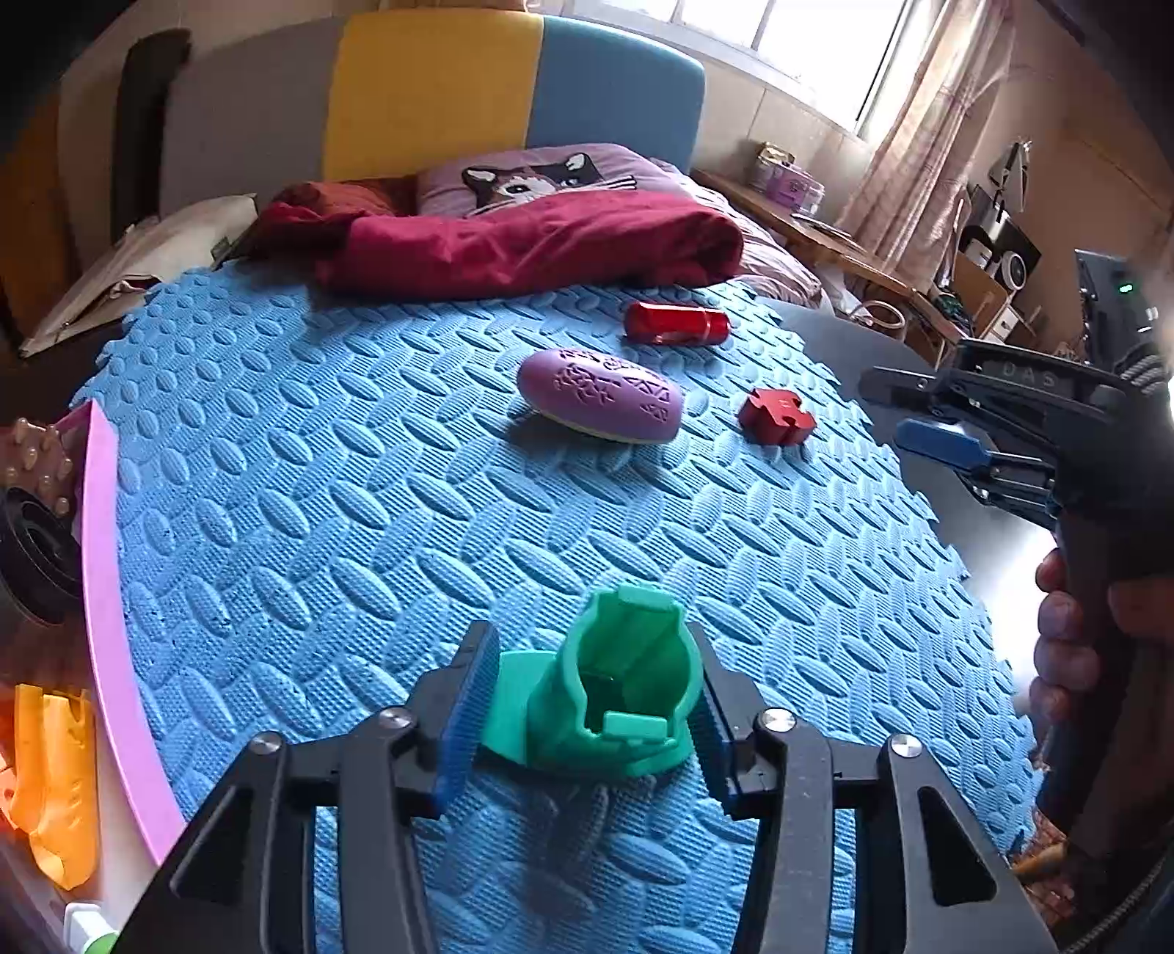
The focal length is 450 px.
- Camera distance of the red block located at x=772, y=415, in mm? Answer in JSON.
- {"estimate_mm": 225}
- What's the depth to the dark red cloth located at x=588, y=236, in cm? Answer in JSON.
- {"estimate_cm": 26}
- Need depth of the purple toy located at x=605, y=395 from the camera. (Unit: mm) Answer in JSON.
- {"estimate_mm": 179}
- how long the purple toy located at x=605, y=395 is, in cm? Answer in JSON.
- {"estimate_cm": 7}
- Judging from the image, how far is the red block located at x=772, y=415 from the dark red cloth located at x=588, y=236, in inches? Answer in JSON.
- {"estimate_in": 7}
